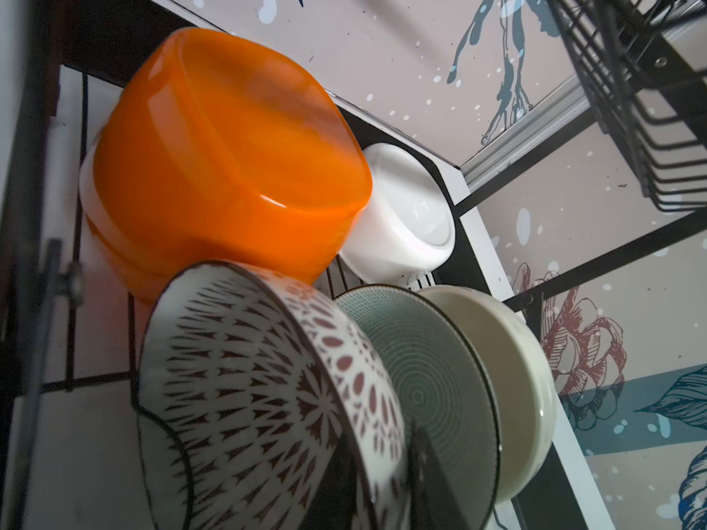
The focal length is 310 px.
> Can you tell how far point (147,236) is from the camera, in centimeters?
I'd say 12.7 cm.
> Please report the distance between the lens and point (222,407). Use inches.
I'd say 5.1 in.
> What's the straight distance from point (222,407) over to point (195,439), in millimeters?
Approximately 15 mm.
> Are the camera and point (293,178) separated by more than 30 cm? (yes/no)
no
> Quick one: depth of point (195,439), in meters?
Depth: 0.130 m.
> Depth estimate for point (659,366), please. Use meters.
I'd estimate 0.402 m.
